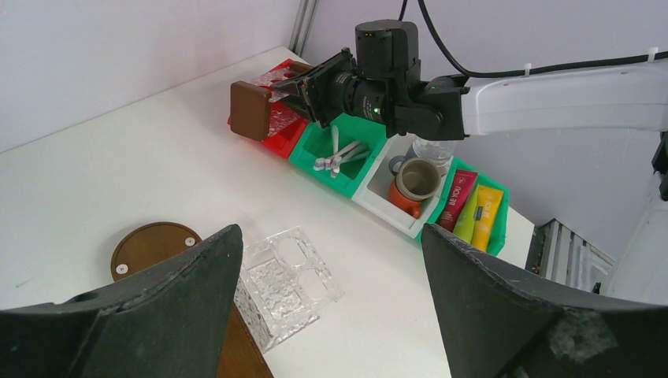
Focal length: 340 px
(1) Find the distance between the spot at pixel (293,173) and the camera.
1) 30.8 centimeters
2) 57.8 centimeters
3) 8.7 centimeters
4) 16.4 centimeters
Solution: 2
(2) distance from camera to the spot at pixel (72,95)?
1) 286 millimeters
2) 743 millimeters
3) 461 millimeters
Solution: 3
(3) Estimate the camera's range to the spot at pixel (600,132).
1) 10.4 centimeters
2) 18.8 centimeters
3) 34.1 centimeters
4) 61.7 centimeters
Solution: 4
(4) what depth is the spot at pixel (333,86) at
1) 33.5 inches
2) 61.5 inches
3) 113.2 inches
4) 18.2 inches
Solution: 4
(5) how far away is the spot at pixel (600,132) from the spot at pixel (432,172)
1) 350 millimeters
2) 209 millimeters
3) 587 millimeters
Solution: 1
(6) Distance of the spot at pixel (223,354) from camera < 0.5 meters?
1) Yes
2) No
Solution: 1
